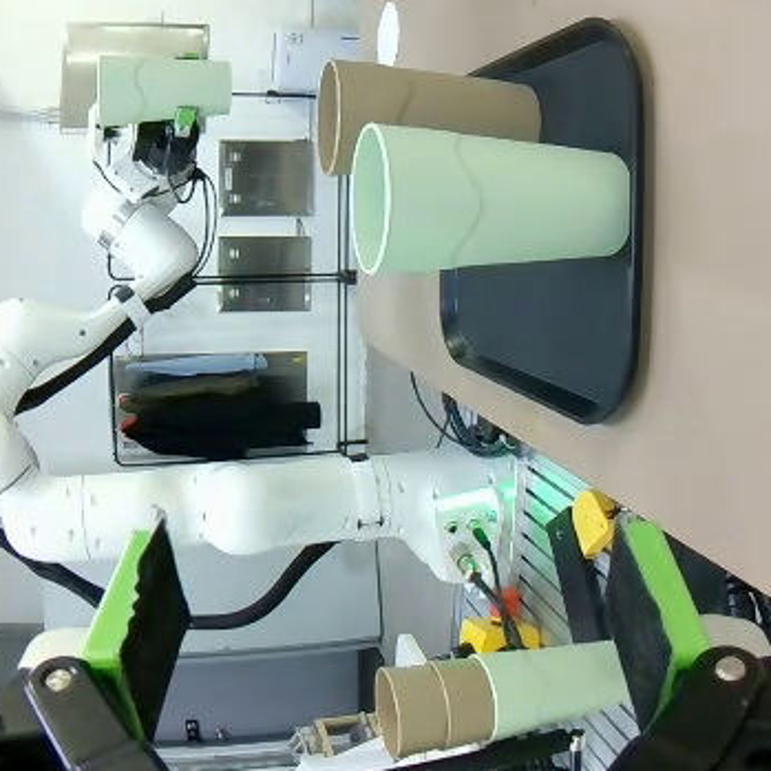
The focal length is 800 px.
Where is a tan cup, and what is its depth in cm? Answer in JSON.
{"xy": [361, 93], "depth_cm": 53.8}
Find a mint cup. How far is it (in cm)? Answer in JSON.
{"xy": [445, 199], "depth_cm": 42.3}
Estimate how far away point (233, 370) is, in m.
4.214
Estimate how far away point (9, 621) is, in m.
4.104
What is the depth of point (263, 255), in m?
4.233
